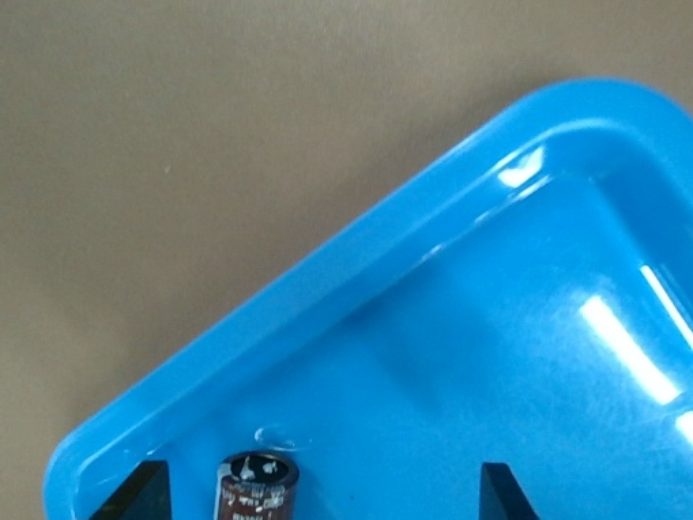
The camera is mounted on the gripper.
The z-distance from the camera to the surface at (524,168) is 16.3 cm.
In camera coordinates, the surface at (605,210) has a depth of 17.5 cm.
The range from the camera to the surface at (169,236) is 21.1 cm.
The surface at (605,210) and the surface at (316,213) sit about 10.0 cm from each other.
A string stretched from the surface at (524,168) to the surface at (123,294) would measure 16.3 cm.
Measured from the camera, the surface at (123,294) is 21.8 cm away.
